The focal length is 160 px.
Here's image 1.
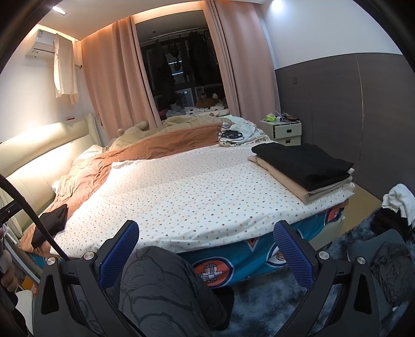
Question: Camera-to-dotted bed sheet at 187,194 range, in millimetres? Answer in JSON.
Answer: {"answer_mm": 447}

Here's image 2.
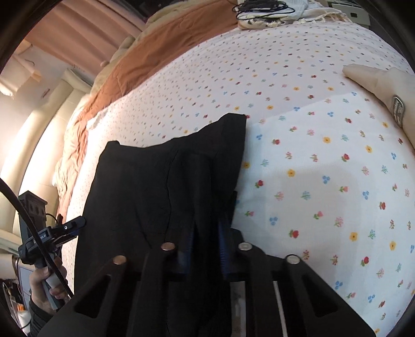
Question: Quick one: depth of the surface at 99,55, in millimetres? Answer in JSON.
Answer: {"answer_mm": 1108}

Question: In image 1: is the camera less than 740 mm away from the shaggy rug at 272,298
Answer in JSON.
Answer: {"answer": true}

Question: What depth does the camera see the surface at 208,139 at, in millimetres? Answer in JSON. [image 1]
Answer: {"answer_mm": 889}

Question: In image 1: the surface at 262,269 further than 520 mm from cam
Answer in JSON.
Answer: {"answer": false}

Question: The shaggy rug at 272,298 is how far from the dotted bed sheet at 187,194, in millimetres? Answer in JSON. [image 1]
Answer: {"answer_mm": 443}

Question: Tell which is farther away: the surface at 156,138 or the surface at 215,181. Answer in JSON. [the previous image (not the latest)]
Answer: {"answer": "surface at 156,138"}

